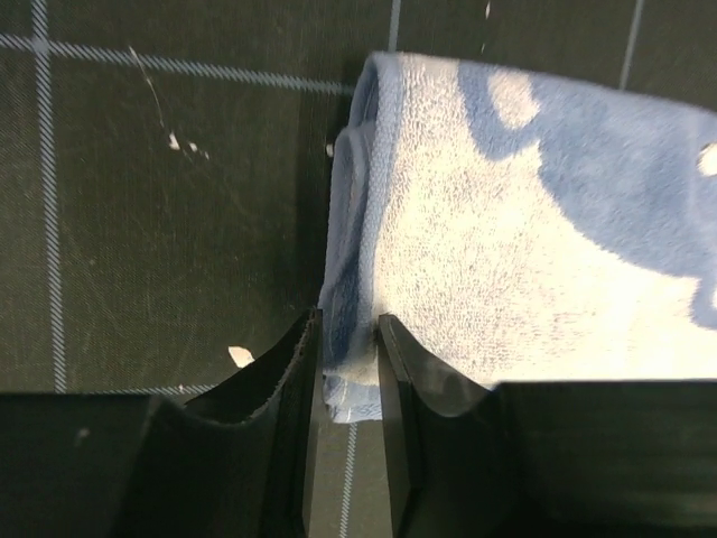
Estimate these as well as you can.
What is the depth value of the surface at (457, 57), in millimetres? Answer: around 159 mm
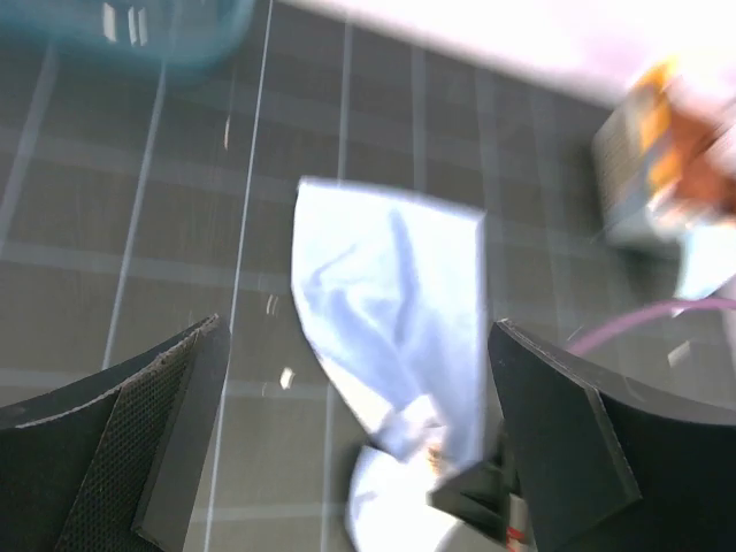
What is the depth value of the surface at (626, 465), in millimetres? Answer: around 73 mm
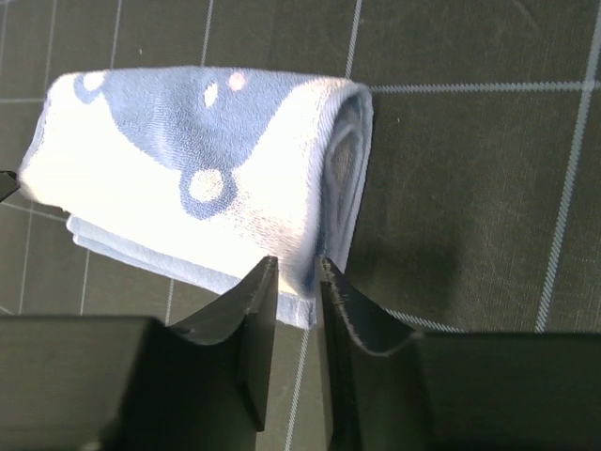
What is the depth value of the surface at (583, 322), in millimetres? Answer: around 141 mm
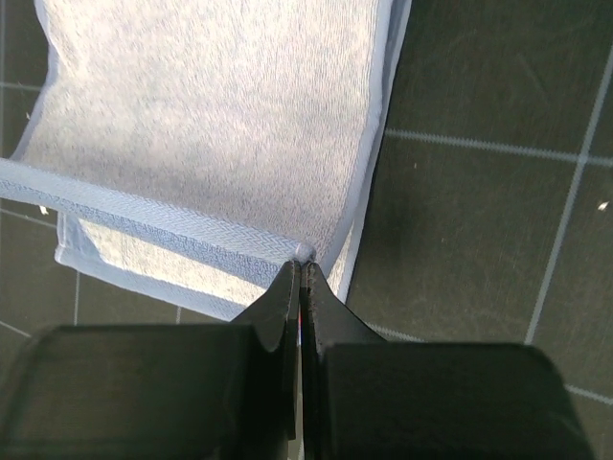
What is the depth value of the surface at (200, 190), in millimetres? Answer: around 246 mm
